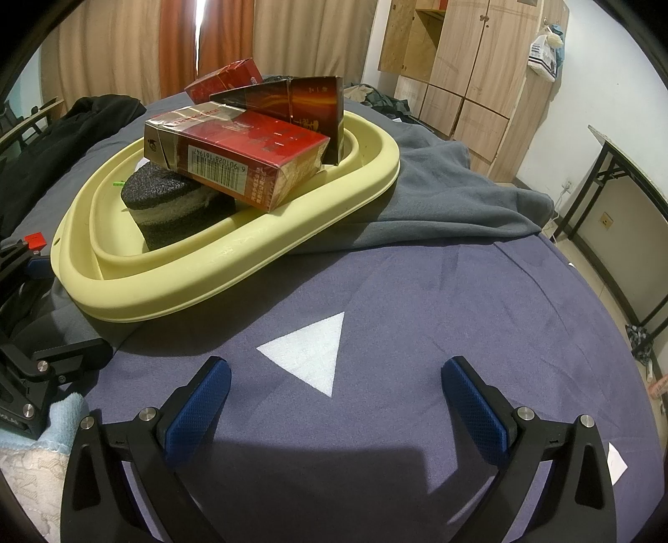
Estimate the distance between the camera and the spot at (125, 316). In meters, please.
0.077 metres
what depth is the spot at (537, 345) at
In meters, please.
0.127 metres
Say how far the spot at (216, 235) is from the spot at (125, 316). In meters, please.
0.057 metres
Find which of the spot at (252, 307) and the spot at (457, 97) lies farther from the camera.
the spot at (457, 97)
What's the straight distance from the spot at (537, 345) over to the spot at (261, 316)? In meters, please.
0.174 metres
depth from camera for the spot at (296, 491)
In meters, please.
0.075 metres
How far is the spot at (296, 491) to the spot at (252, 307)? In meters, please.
0.092 metres
